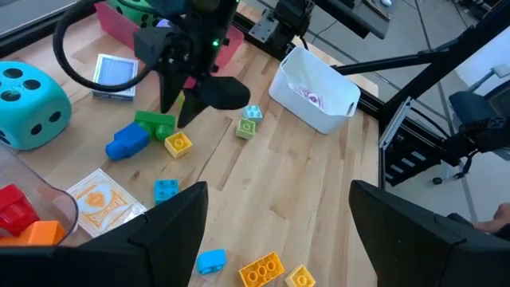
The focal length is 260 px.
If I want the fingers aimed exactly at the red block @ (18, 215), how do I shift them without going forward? 25.3 centimetres to the left and 10.0 centimetres down, then it's aligned.
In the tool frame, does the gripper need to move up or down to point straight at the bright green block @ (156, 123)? To aim directly at the bright green block @ (156, 123), the end effector must shift, in its own frame, down.
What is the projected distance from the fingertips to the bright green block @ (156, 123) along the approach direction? 30.7 centimetres in the pointing direction.
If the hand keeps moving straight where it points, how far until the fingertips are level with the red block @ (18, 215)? 12.3 centimetres ahead.
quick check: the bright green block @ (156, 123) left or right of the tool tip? Left, judging by the image.
